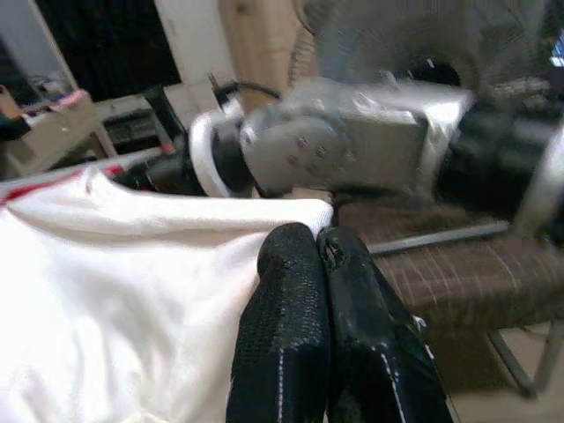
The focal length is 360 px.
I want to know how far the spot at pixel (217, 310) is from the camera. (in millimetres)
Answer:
102 mm
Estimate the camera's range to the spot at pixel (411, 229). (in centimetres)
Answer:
86.4 cm
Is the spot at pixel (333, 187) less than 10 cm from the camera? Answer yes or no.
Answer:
no
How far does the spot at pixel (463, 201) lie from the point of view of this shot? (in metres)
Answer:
0.172 m
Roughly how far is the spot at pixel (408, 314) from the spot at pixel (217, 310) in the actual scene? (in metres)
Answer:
0.056 m
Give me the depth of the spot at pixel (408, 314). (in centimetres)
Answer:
6.6 cm
